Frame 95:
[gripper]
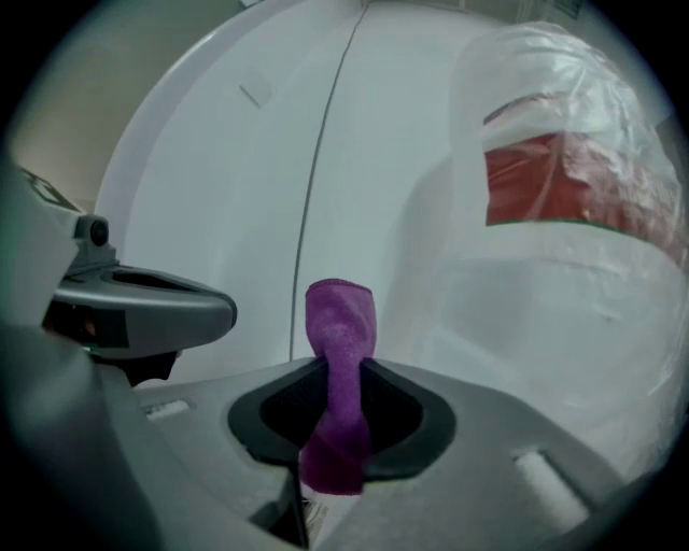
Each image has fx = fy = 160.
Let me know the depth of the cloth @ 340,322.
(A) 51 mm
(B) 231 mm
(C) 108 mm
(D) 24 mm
C
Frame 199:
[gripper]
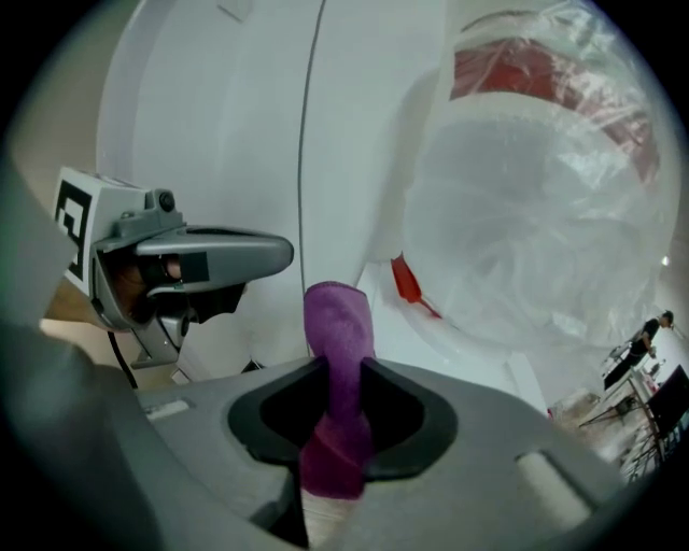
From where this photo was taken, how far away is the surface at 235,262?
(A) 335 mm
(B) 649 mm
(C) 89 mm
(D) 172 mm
C
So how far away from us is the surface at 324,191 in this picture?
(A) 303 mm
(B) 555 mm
A
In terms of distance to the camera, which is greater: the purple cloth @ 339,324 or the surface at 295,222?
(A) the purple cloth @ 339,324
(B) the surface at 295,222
B
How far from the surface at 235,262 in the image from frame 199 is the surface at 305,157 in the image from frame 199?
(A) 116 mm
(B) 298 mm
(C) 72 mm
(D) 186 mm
B
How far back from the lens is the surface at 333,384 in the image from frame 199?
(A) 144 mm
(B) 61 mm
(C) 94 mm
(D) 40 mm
C
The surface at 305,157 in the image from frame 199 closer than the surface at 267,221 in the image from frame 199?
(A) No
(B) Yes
B
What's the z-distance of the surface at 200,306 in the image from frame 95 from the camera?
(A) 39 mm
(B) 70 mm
B
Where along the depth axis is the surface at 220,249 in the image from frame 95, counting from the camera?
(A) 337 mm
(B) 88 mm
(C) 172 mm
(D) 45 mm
A
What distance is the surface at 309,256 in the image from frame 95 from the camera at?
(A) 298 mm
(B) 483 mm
A
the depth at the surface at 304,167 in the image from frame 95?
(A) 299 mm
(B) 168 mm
A
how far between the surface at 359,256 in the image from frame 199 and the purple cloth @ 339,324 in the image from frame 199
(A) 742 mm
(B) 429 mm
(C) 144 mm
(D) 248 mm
D
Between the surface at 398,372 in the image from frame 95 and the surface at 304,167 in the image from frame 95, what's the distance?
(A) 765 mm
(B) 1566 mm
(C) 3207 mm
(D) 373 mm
D
